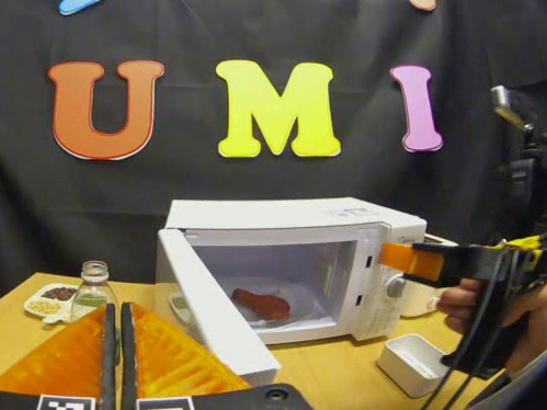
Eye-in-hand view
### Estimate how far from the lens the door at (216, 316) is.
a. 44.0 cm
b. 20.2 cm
b. 20.2 cm

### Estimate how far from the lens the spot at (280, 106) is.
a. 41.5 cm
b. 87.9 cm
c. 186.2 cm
b. 87.9 cm

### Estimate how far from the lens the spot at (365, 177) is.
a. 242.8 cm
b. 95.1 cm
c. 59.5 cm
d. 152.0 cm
b. 95.1 cm

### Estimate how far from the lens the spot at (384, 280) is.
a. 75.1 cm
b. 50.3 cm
b. 50.3 cm

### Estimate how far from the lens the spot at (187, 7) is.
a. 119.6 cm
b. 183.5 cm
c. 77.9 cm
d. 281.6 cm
c. 77.9 cm

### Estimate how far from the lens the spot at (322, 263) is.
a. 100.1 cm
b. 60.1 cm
b. 60.1 cm

